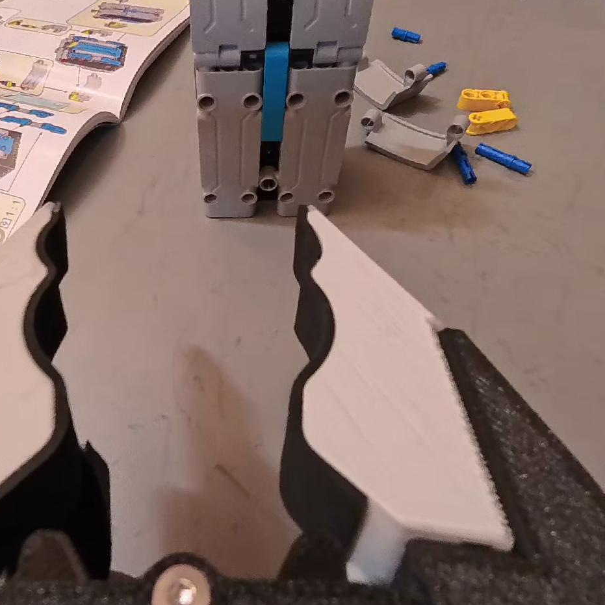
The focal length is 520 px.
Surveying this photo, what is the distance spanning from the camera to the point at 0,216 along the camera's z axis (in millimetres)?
203

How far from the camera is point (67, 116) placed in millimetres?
226

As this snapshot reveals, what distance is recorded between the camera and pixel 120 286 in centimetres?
20.5

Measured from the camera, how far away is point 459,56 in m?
0.31

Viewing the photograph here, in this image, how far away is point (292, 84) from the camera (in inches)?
6.95

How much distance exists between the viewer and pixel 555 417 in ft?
0.66

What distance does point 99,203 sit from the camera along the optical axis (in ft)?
0.74
